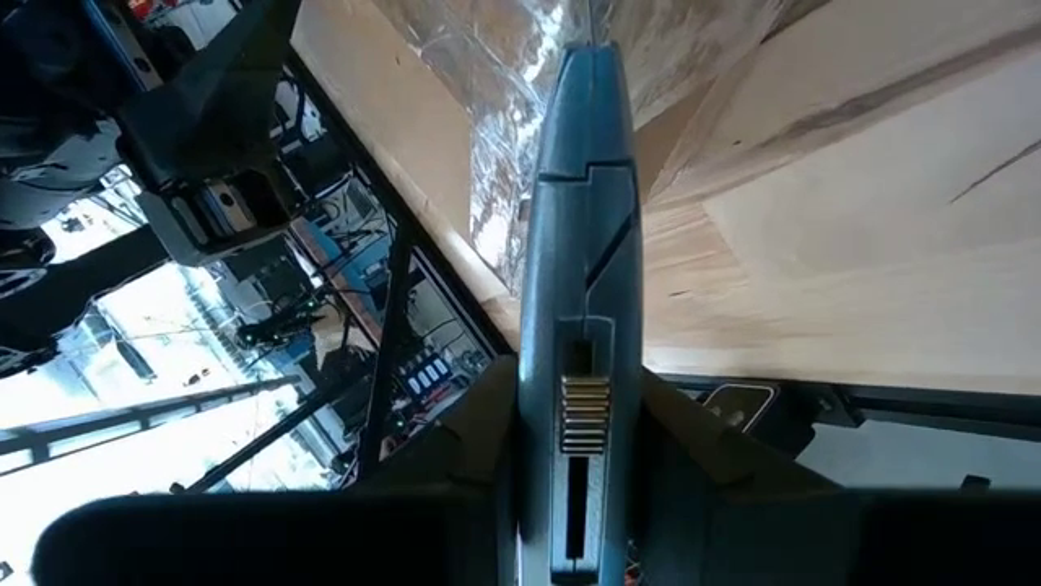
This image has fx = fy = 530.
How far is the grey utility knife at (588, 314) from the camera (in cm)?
7.6
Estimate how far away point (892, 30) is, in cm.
13.1
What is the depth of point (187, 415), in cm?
347.4
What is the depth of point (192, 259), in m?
0.213
